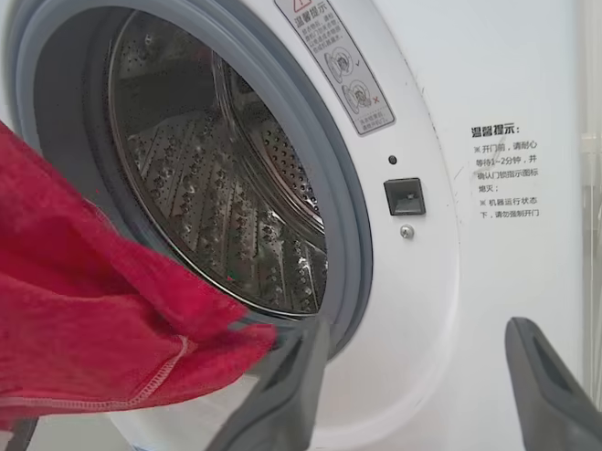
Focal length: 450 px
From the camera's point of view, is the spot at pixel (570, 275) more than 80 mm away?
Yes

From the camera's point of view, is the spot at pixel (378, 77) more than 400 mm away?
No

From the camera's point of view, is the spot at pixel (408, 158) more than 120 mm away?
Yes

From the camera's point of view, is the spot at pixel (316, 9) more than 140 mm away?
Yes

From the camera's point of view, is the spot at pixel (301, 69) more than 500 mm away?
No

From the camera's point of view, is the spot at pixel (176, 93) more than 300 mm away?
Yes

